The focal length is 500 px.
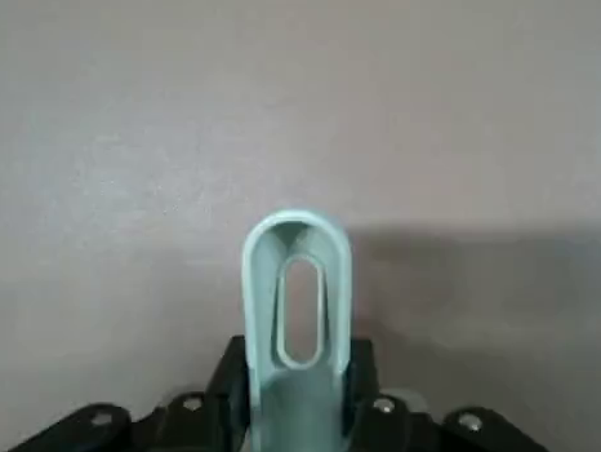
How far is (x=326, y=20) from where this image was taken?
215 millimetres

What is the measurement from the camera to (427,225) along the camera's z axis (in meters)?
0.210

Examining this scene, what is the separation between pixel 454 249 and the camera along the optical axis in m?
0.208

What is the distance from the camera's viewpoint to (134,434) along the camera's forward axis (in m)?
0.111

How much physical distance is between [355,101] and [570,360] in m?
0.141

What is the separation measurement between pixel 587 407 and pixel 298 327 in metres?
0.124

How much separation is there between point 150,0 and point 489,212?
176 millimetres

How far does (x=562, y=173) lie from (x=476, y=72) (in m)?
0.056

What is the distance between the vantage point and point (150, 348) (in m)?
0.222

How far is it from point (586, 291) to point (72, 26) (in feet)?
0.828

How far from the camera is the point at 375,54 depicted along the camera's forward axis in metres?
0.212

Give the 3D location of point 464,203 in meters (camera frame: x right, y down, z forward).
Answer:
(0.070, -0.010, 0.208)

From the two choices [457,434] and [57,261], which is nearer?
[457,434]

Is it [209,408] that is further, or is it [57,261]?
[57,261]

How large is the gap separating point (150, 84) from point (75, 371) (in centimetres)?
13.0

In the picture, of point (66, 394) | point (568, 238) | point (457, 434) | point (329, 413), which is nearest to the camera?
point (457, 434)

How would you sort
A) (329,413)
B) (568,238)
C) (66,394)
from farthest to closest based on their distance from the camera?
(66,394)
(568,238)
(329,413)

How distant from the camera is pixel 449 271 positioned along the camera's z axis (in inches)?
8.22

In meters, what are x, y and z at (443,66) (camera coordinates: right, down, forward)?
(0.061, -0.069, 0.209)

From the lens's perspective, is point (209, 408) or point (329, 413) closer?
point (209, 408)

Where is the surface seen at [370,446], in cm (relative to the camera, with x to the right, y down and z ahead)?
(1.3, 4.0, 9.1)

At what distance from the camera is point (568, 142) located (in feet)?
0.667

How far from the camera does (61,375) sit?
227 millimetres
